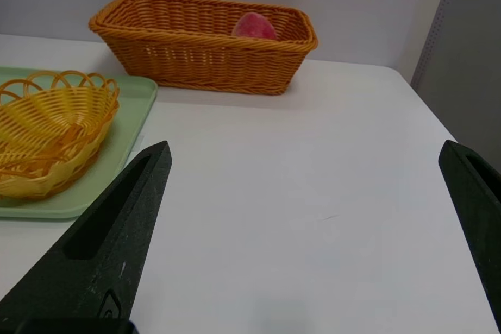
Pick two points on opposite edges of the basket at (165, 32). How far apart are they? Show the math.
Actual size ~ 25.5 cm
Edge pixels: (98, 34), (307, 54)
Apparent size = sqrt((307 - 98)**2 + (54 - 34)**2) = 210 px
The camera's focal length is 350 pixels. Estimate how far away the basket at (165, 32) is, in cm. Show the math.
Depth = focal length * actual size / apparent size = 350 * 25.5 / 210 = 42.5 cm
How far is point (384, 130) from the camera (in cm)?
46.8
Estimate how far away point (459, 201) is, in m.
0.105
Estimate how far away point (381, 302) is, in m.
0.261
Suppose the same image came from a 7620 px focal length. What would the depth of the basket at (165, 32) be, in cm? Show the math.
Depth = focal length * actual size / apparent size = 7620 * 25.5 / 210 = 925.3 cm
